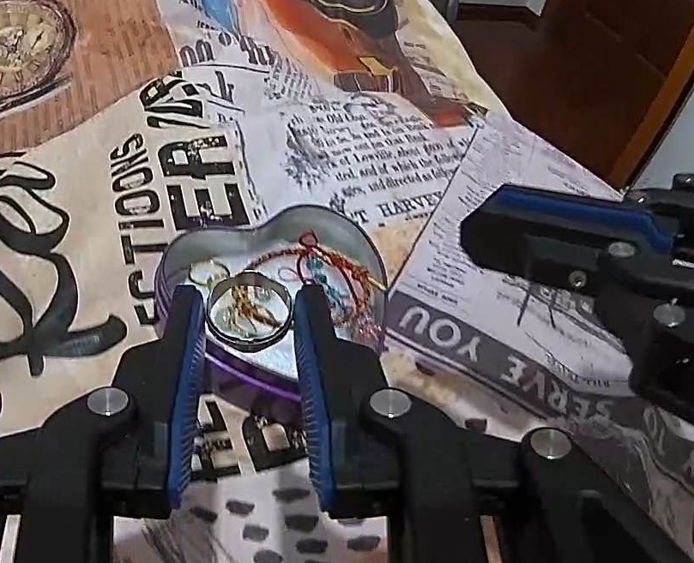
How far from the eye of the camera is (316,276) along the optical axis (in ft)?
0.779

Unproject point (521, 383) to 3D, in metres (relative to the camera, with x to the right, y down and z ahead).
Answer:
(0.086, 0.052, 0.246)

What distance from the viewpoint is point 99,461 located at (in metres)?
0.068

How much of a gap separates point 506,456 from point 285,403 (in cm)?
13.0

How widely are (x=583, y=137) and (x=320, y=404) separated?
1.831 metres

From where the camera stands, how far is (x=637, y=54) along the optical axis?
164.5cm

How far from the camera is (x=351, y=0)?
0.612 m

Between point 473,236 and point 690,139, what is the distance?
4.005 feet

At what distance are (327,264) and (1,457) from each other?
185mm

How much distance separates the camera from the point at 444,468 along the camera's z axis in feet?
0.248

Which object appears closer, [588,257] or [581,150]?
[588,257]

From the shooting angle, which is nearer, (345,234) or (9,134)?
(345,234)

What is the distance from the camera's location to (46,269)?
0.757 feet

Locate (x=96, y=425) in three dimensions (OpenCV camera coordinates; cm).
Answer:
(-3.7, 2.4, 7.2)

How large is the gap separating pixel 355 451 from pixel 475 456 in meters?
0.020

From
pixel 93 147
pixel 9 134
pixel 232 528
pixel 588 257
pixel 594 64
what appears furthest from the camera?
pixel 594 64

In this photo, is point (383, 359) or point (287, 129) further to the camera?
point (287, 129)

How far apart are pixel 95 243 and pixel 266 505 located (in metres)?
0.145

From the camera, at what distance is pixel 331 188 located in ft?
0.986

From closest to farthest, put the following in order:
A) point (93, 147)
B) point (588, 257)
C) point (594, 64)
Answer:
1. point (588, 257)
2. point (93, 147)
3. point (594, 64)

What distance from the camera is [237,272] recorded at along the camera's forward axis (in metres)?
0.225

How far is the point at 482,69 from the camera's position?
1739mm

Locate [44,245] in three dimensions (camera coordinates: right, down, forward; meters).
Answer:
(-0.160, -0.014, 0.248)
